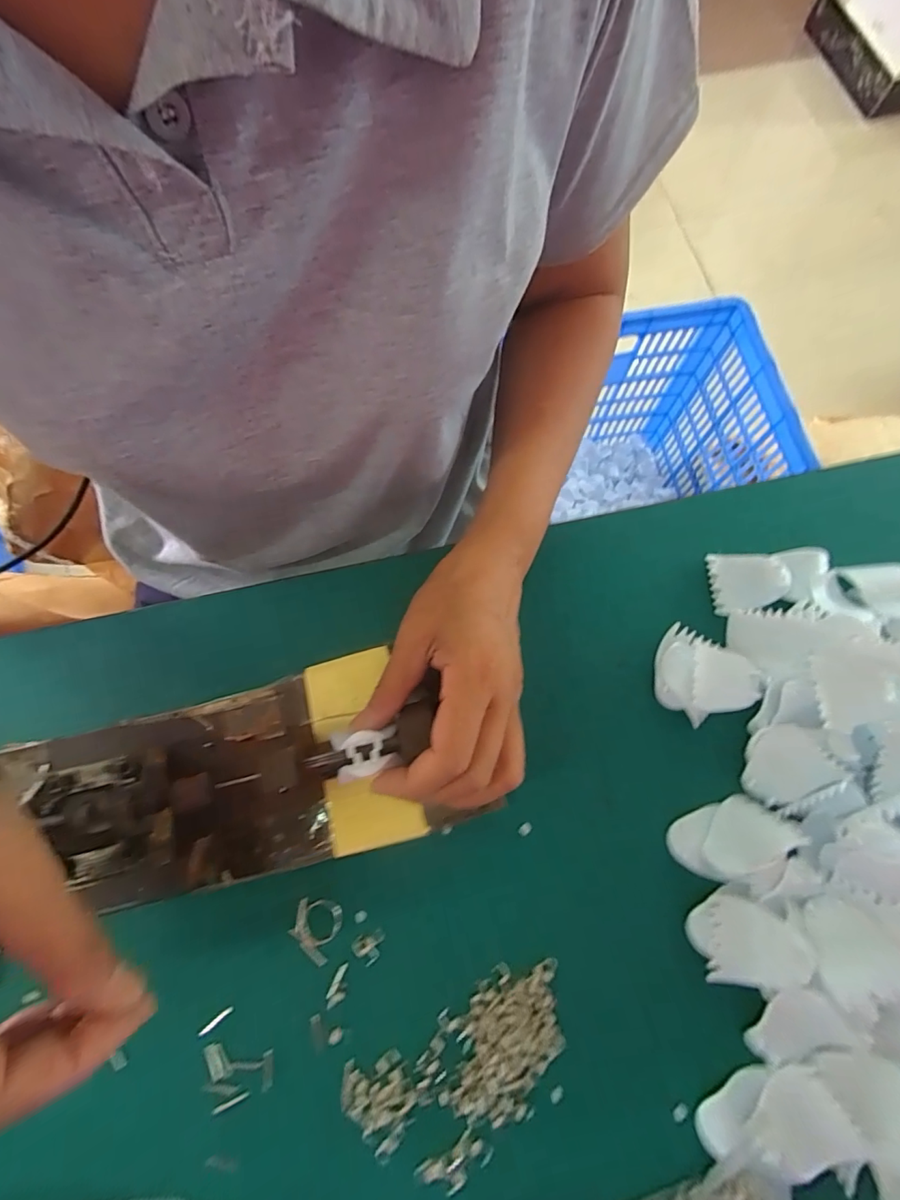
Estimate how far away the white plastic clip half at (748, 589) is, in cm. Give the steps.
Edges: (708, 584), (790, 584)
Real size ≈ 5.3 cm
Size in pixels = 790 − 708 = 82 px
Focal length ≈ 490 px
Depth = focal length × real size / size in pixels = 490 × 5.3 / 82 = 31.7 cm
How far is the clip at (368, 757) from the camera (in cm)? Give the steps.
Edges: (331, 740), (396, 728)
Real size ≈ 3.4 cm
Size in pixels = √((396 − 331)² + (740 − 728)²) = 66 px
Depth = focal length × real size / size in pixels = 490 × 3.4 / 66 = 25.2 cm
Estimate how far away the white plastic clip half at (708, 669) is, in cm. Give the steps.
Edges: (658, 644), (760, 700)
Real size ≈ 6.9 cm
Size in pixels = √((760 − 658)² + (700 − 644)²) = 116 px
Depth = focal length × real size / size in pixels = 490 × 6.9 / 116 = 29.1 cm
